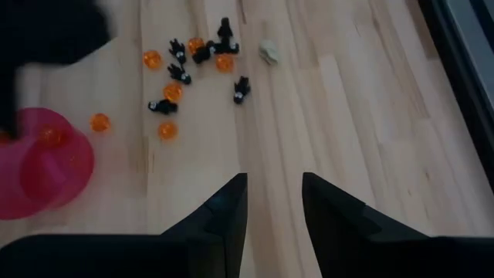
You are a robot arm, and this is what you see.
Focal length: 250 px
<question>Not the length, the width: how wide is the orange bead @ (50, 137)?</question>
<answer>Probably around 2.9 cm.</answer>
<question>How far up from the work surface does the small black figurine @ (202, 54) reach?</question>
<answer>Its top is 1.8 cm up.</answer>
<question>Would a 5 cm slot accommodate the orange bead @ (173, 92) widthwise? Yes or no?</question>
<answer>Yes.</answer>
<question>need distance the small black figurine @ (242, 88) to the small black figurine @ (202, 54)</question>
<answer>approx 7.1 cm</answer>
